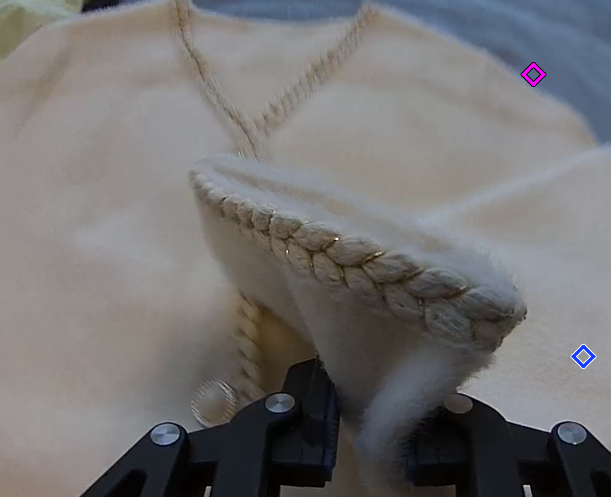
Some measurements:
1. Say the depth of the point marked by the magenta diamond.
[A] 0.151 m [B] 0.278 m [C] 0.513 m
B
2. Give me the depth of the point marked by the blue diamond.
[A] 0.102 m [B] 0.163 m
B
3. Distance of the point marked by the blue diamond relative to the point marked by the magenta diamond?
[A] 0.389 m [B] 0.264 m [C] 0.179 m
B
